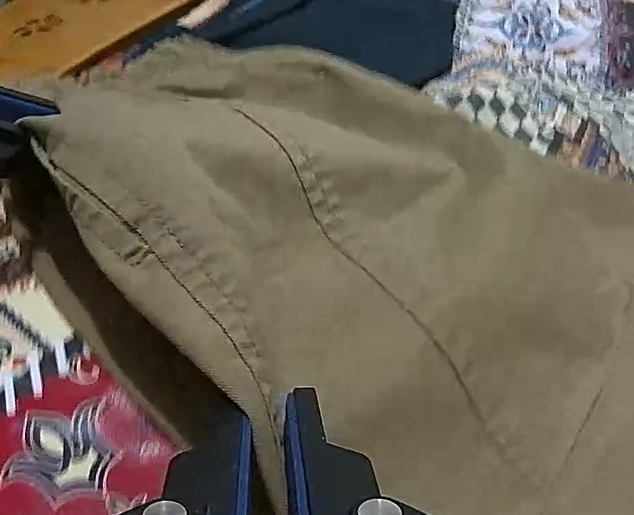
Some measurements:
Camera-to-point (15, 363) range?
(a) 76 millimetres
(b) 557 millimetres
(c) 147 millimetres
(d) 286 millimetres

c

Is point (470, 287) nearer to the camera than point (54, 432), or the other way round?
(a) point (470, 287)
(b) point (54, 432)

b

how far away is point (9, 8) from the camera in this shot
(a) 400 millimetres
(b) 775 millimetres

b

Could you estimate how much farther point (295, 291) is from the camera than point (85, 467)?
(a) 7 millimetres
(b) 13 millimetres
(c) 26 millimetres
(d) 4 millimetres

c

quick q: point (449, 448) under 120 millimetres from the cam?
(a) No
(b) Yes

a

